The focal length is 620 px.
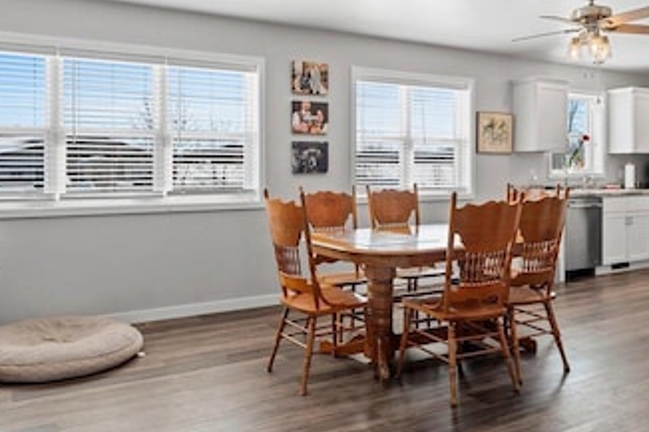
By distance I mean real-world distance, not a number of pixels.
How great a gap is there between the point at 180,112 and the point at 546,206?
292 centimetres

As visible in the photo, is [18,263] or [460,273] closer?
[460,273]

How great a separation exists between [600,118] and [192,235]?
5807 mm

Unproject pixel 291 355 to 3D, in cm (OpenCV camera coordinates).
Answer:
(-22, 88, 402)

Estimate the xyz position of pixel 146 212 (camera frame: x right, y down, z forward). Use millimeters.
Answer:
(-1398, -39, 4787)

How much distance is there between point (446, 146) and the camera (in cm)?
663

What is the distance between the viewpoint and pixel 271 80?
5.33 meters

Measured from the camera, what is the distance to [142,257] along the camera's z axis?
15.7ft

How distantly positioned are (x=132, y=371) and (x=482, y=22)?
13.2 ft

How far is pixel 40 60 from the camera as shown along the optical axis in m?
4.37

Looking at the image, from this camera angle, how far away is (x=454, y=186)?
6732mm

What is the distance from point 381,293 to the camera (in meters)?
3.73

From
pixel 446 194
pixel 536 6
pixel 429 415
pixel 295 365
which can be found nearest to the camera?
pixel 429 415

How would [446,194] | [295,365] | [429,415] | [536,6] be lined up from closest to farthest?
[429,415] → [295,365] → [536,6] → [446,194]

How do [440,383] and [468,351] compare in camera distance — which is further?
[468,351]

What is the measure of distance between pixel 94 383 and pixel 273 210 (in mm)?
1395

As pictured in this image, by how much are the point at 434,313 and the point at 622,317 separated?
250 centimetres

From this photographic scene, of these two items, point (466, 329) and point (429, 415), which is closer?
point (429, 415)

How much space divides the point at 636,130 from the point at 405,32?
3853mm

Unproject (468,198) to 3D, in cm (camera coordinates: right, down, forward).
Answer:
(156, -21, 677)

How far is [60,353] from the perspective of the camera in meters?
3.55

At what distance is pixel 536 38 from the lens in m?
5.97

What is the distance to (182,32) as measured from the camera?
4.86 metres
